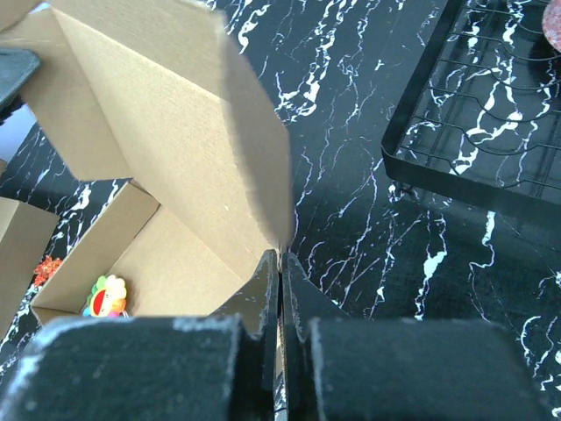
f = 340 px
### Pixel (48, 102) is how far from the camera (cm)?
29.8

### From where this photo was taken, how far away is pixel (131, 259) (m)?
0.433

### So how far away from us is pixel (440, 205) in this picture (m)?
0.325

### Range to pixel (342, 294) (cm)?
32.9

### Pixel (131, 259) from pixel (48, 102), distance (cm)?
20.6

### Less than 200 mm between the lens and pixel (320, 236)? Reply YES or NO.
NO

